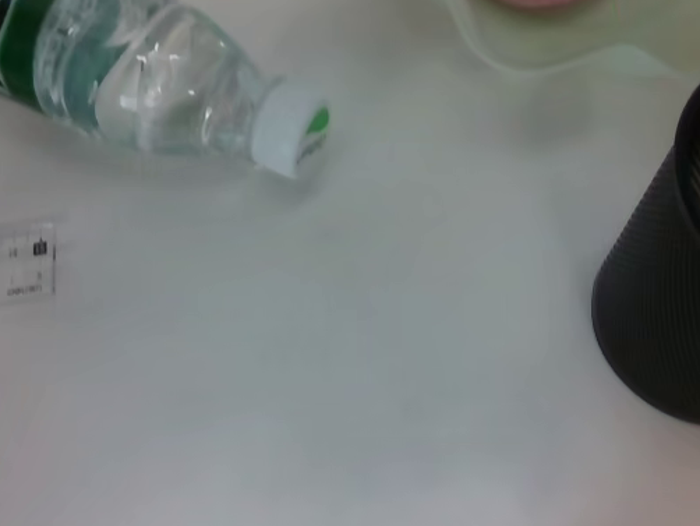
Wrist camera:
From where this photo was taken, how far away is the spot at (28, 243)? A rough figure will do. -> 13 inches
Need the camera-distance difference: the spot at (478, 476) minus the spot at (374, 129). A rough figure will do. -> -2 inches
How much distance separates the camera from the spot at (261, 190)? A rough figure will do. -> 13 inches
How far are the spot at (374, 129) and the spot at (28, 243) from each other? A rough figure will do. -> 5 inches
